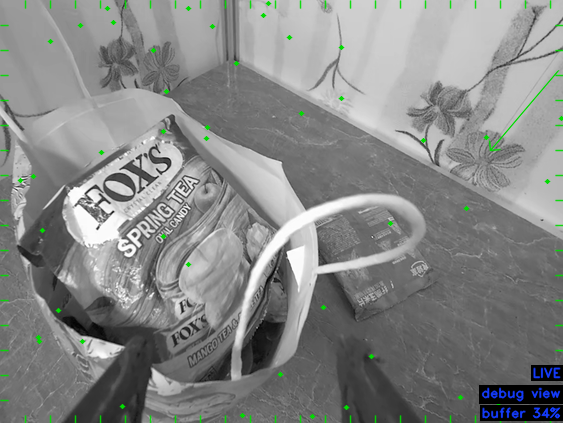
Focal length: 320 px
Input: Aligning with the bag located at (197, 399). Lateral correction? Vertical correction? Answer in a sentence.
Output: To line the gripper up with the bag located at (197, 399), it should move 0.8 inches to the left and 3.1 inches down.
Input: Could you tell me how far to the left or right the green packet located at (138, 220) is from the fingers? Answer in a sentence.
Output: The lateral offset of the green packet located at (138, 220) from the gripper fingertips is 2.4 inches to the left.
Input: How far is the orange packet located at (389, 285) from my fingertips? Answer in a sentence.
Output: Measured at the fingertips, my distance to the orange packet located at (389, 285) is 15.3 inches.
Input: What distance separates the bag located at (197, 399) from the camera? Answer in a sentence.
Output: Relative to the camera, the bag located at (197, 399) sits at a depth of 6.3 inches.
